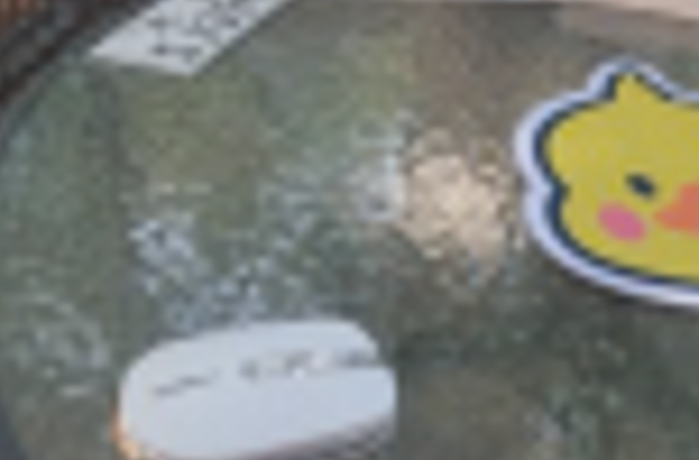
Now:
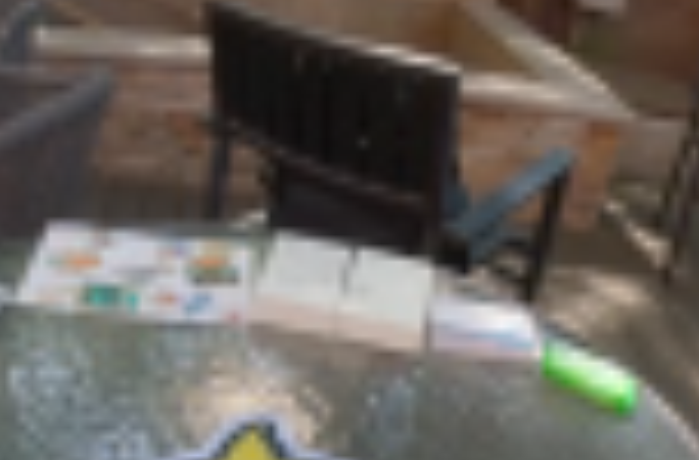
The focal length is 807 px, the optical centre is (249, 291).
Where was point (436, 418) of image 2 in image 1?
out of view
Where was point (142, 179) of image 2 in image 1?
out of view
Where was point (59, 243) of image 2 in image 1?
out of view
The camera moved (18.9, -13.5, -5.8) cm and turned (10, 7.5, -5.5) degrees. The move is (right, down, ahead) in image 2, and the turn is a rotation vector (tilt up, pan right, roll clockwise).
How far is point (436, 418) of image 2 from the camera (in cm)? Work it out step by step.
In image 1: out of view, so can't triangulate
Estimated depth ≈ 62.1 cm
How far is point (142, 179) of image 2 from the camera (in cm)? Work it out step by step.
In image 1: out of view, so can't triangulate
Estimated depth ≈ 264.5 cm
